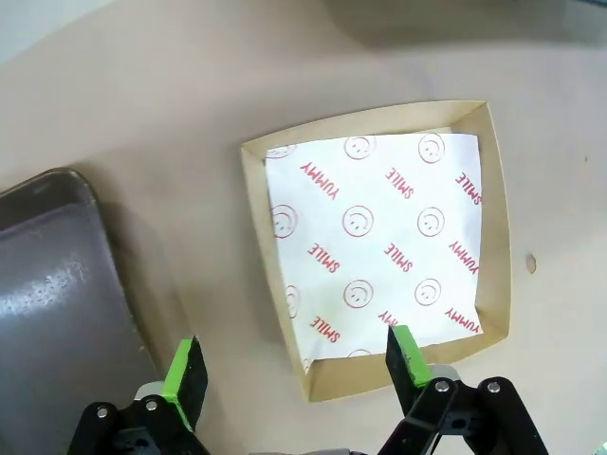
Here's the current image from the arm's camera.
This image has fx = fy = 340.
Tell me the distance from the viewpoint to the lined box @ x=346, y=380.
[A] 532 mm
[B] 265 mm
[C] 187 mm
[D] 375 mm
[C]

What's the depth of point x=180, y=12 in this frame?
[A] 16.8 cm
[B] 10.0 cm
[A]

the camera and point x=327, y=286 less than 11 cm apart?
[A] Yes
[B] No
[B]

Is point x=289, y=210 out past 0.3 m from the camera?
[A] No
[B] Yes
[A]

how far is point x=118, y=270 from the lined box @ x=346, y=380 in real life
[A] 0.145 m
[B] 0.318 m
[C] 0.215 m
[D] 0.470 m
[A]

